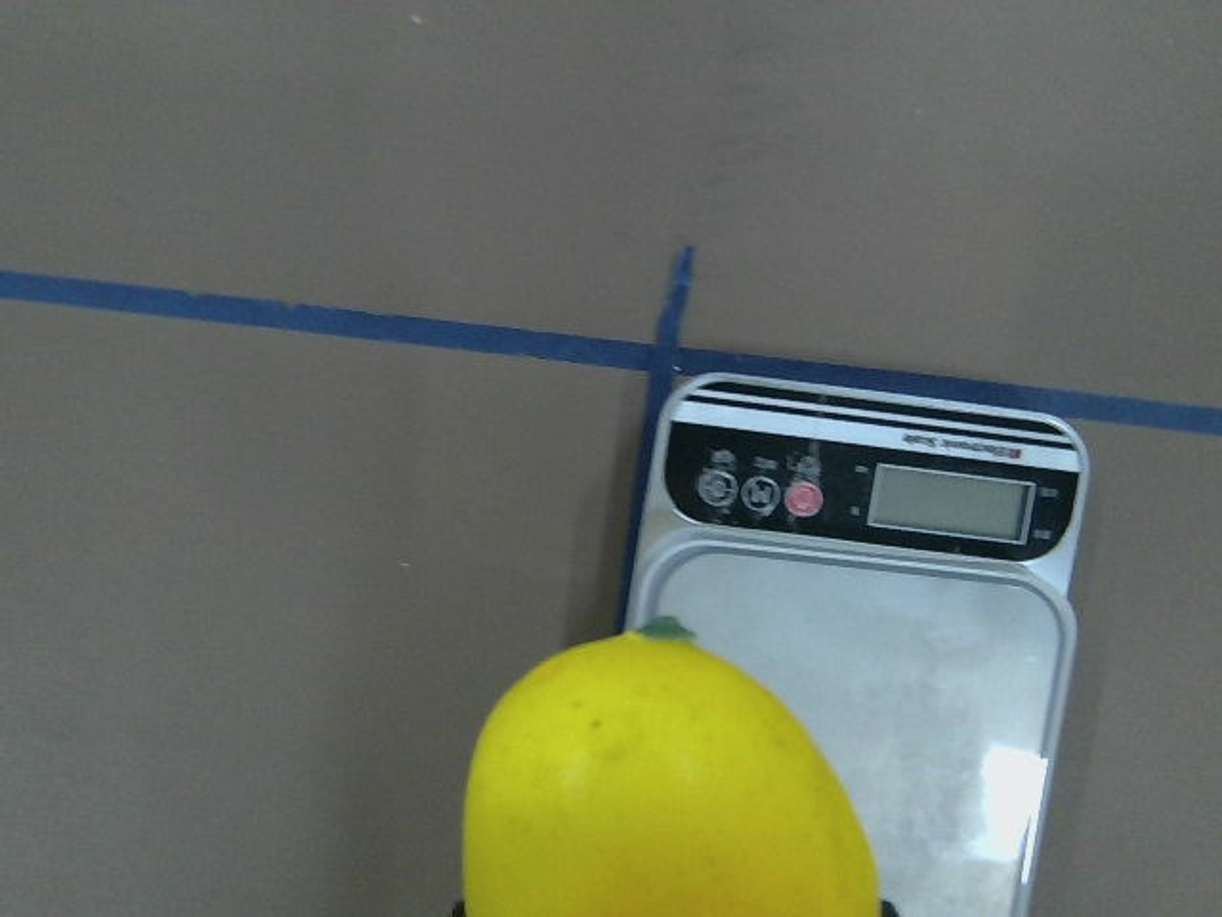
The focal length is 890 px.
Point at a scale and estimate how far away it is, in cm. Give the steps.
Position in the image: (863, 545)
Edges: (626, 615), (1068, 678)
Apparent span = √((1068 - 626)² + (678 - 615)²) = 446 px
True span ≈ 14.8 cm
Distance from the camera = focal length · true span / apparent span = 890 · 14.8 / 446 = 29.5 cm
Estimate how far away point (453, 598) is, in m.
0.325
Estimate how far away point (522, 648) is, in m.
0.327
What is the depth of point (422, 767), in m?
0.330
